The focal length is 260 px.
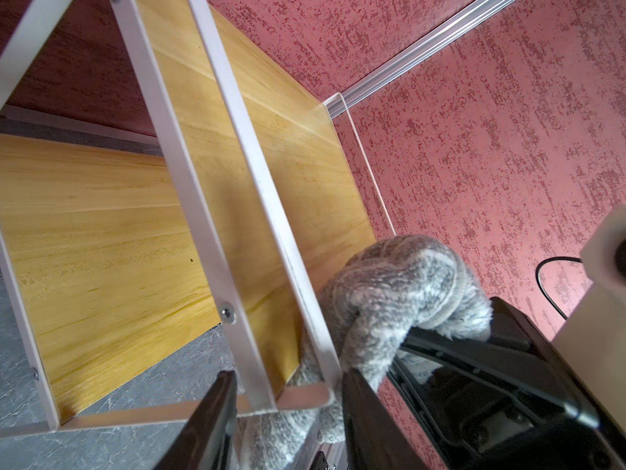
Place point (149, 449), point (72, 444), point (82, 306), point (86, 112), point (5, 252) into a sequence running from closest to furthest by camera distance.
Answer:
point (5, 252) → point (82, 306) → point (72, 444) → point (149, 449) → point (86, 112)

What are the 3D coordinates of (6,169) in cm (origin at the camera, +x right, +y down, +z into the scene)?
(-22.1, -4.4, 16.9)

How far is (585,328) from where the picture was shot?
13.9cm

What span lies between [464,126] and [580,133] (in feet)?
0.669

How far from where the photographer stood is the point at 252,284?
4.19 inches

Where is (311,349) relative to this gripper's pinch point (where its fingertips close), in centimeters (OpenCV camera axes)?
(0.8, -0.8, 0.9)

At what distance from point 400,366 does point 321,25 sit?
505 millimetres

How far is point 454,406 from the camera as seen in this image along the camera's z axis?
14.3 centimetres

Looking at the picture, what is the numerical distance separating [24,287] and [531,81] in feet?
2.826

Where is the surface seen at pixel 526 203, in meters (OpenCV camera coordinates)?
(0.468, -0.067, 0.629)

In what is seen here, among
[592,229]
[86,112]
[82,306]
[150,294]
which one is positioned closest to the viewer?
[82,306]

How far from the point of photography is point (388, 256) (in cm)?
11.8

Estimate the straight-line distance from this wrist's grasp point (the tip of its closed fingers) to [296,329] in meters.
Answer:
0.030

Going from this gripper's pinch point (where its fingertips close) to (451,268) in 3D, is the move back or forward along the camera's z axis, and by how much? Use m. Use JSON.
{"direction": "forward", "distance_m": 0.024}

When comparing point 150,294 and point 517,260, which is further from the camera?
point 517,260

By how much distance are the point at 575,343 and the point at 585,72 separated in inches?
27.16

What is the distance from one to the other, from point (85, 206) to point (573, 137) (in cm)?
83.7

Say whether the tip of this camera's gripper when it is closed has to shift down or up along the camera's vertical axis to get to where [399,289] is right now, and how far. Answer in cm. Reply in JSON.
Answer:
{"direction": "up", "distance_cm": 3.1}

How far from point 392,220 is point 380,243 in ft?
2.075

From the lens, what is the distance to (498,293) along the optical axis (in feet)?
2.188

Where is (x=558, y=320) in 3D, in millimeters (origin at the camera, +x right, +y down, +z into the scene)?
(537, 176, 634)

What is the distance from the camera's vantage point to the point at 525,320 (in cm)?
16.0

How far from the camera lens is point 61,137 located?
1.154 ft

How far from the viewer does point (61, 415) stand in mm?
159

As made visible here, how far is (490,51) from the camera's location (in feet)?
2.036

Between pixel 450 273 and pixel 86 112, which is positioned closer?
pixel 450 273

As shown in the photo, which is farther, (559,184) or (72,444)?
(559,184)
